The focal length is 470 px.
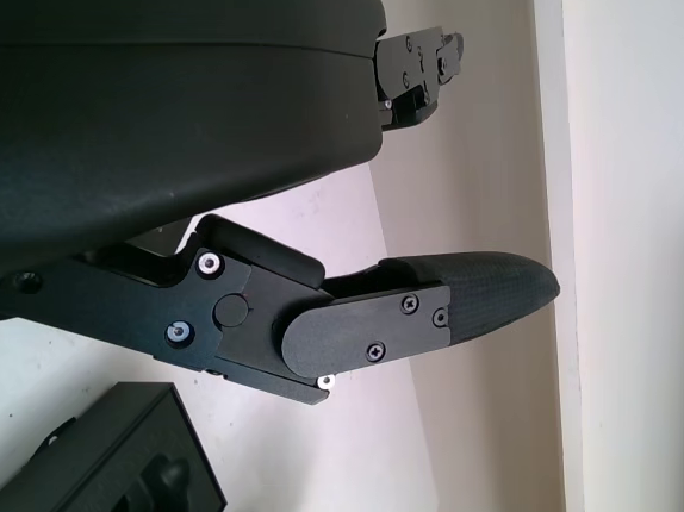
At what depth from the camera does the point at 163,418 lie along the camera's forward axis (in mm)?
217

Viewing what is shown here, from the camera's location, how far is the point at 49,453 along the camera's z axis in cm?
19.2

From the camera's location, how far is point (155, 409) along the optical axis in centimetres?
21.3

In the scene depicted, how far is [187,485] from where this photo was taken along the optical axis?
22.9cm

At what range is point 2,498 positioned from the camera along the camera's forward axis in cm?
17.4

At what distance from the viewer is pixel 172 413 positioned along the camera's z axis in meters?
0.22

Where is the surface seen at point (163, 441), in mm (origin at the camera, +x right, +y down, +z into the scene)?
(-83, 86, 216)

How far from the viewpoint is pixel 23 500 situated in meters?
0.17

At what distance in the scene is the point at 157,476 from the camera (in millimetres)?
210

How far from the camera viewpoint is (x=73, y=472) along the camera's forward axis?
0.584 ft
